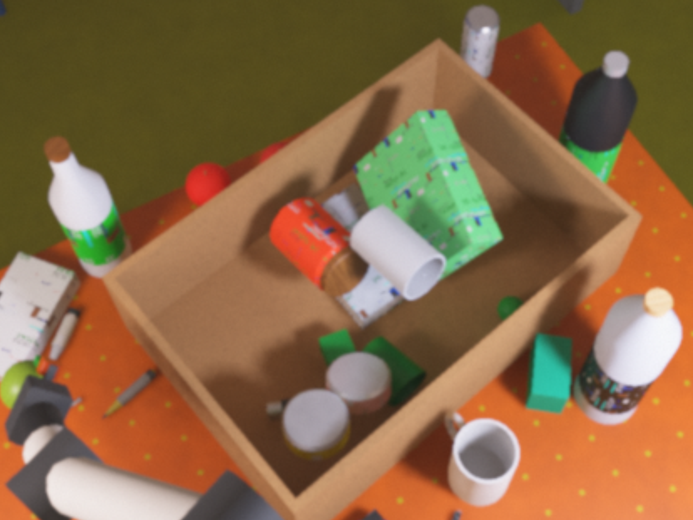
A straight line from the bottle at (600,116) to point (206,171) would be 0.58 m long.
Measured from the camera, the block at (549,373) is 1.43 m away.
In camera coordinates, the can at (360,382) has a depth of 1.38 m.
